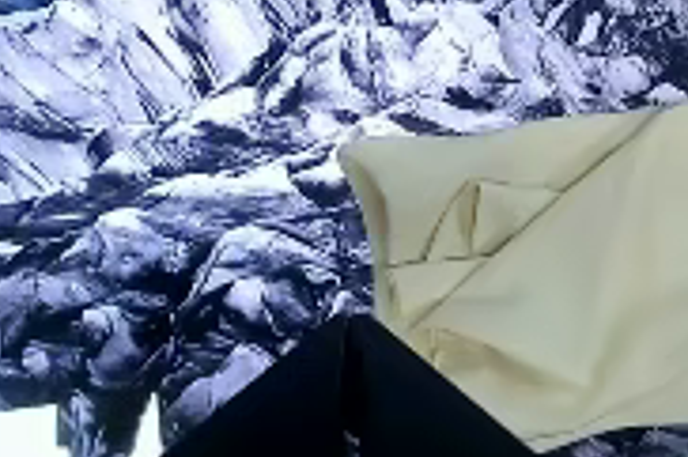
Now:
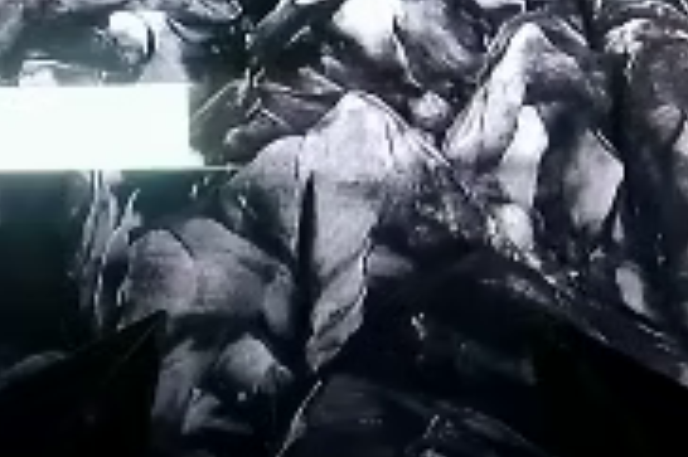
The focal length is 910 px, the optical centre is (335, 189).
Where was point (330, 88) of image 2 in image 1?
[226, 343]
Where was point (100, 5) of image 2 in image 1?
[76, 306]
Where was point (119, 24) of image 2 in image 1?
[88, 316]
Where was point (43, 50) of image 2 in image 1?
[38, 339]
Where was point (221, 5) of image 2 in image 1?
[154, 298]
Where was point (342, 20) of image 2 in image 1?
[230, 299]
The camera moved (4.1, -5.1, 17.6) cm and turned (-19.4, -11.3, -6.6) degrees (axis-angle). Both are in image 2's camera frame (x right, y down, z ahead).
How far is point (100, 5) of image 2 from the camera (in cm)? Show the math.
Same point in image 1: (76, 306)
Lens distortion: small
Without the rotation = (76, 306) rotated by (19.4, 11.3, 6.6) degrees = (267, -25)
Shift in x = 267 − 100 = 167 px
Pixels from centre = 267 − 335 = -68 px
Depth = (focal length × move right − pixels from centre × move ahead) / shift = (910 × 4.1 − (-68) × 17.6) / 167 = (3731 − (-1196.8)) / 167 = 4927.8 / 167 = 29.5 cm
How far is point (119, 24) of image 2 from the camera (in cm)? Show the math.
Same point in image 1: (88, 316)
Lens distortion: small
Without the rotation = (88, 316) rotated by (19.4, 11.3, 6.6) degrees = (277, -13)
Shift in x = 277 − 119 = 158 px
Pixels from centre = 277 − 335 = -58 px
Depth = (focal length × move right − pixels from centre × move ahead) / shift = (910 × 4.1 − (-58) × 17.6) / 158 = (3731 − (-1020.8)) / 158 = 4751.8 / 158 = 30.1 cm
